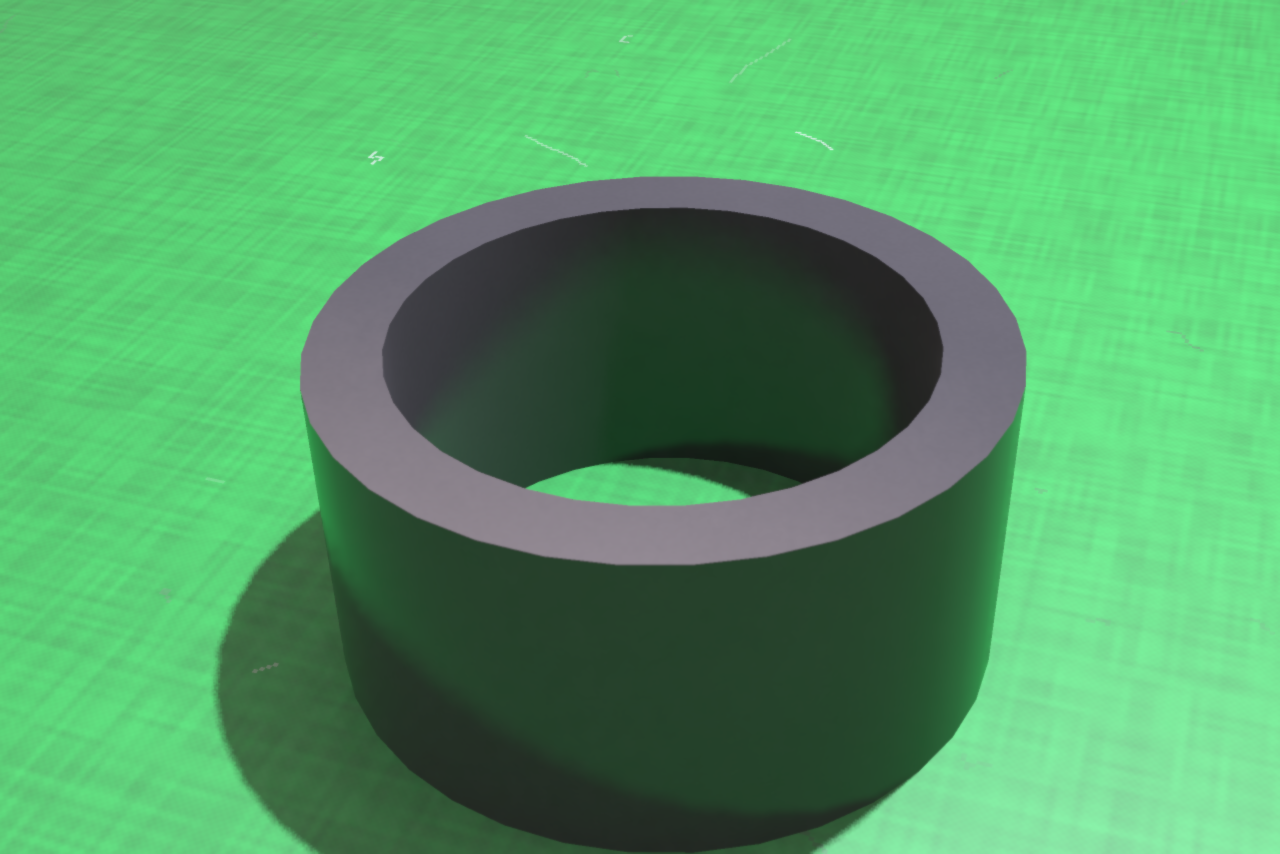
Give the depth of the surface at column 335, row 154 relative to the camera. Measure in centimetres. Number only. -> 38.5
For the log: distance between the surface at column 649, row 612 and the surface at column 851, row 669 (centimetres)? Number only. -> 2.9
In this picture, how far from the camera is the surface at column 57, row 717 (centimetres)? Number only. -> 23.5
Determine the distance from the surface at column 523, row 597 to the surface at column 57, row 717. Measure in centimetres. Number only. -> 8.5
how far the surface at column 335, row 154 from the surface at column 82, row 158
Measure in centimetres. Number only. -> 6.0
